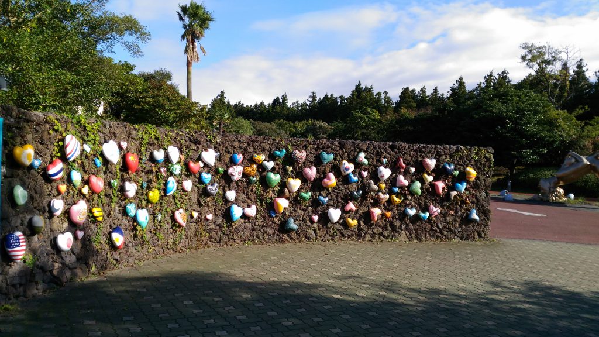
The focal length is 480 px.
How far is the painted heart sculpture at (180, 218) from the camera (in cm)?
812.5
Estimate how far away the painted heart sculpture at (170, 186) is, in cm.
775.0
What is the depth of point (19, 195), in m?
5.105
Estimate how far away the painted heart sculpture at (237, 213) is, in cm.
893.0
